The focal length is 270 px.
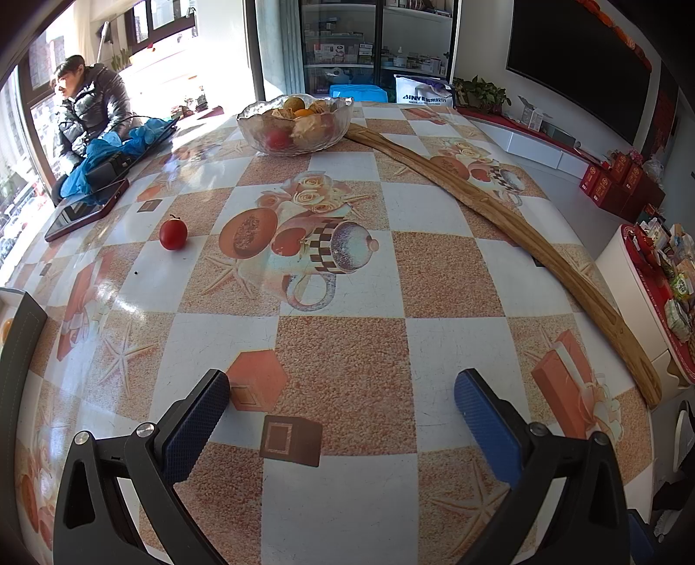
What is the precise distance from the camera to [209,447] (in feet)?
0.305

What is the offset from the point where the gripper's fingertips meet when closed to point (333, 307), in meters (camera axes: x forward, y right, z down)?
(0.006, -0.003, -0.029)

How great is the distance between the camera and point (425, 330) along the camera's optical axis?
0.128 meters

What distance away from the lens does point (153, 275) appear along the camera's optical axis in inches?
5.89

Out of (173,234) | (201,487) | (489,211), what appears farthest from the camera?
(489,211)

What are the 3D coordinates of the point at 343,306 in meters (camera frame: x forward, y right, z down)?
(0.137, 0.001, 0.005)

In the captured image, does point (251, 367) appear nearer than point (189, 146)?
Yes

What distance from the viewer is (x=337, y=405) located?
0.107 m

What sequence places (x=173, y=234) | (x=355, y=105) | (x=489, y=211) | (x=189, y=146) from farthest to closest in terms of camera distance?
(x=355, y=105) > (x=189, y=146) > (x=489, y=211) > (x=173, y=234)

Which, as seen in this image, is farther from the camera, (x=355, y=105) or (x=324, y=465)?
(x=355, y=105)

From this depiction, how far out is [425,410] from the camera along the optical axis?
10.5 centimetres

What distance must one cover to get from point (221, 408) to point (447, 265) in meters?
0.144

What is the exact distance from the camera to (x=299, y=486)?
0.086 metres

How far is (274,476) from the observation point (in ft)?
0.289

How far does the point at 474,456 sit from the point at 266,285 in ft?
0.446

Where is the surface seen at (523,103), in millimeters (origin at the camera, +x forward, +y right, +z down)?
(1274, 1402, -1488)

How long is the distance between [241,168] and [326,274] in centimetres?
16.8

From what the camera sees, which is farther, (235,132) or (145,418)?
(235,132)

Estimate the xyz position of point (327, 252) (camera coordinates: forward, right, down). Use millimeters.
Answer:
(158, -8, -26)

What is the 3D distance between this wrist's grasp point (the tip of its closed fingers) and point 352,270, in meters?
0.054

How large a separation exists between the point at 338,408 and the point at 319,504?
4.3 cm

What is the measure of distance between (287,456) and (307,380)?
0.035m

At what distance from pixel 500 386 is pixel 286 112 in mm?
277

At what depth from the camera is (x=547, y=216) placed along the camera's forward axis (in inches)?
7.31

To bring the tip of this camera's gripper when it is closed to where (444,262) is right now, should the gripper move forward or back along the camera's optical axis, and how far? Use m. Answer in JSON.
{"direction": "forward", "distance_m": 0.025}

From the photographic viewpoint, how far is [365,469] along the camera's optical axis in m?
0.091

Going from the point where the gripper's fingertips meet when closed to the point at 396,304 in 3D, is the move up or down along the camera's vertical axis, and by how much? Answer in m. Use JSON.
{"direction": "up", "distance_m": 0.031}
